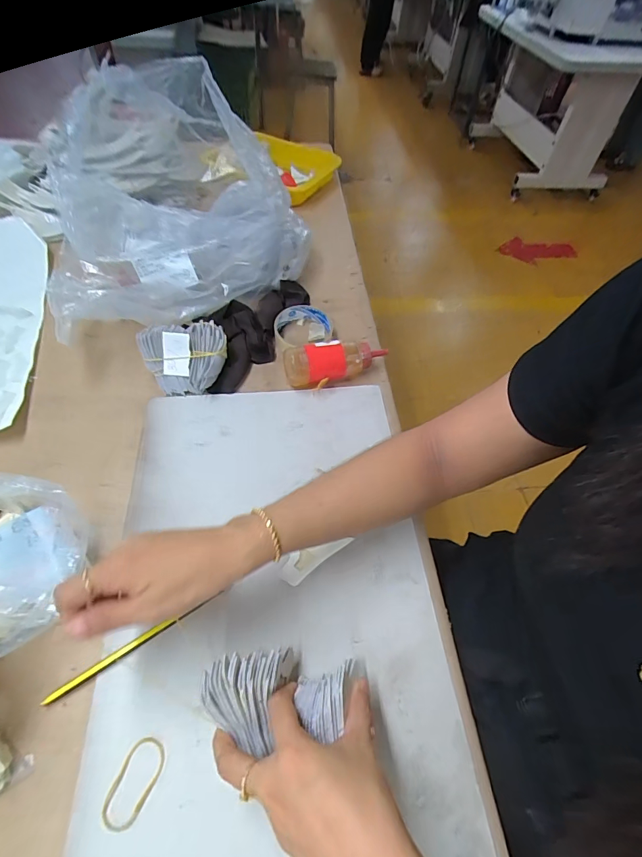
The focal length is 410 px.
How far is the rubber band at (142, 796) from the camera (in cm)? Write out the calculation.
Edge pixels: (157, 739), (109, 831)
Actual size ≈ 7.8 cm
Apparent size = sqrt((157 - 109)^2 + (831 - 739)^2) = 104 px
Distance = focal length * actual size / apparent size = 410 * 7.8 / 104 = 30.8 cm
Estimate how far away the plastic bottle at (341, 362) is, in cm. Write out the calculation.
Edge pixels: (283, 364), (387, 353)
Actual size ≈ 14.0 cm
Apparent size = sqrt((387 - 283)^2 + (364 - 353)^2) = 105 px
Distance = focal length * actual size / apparent size = 410 * 14.0 / 105 = 54.7 cm
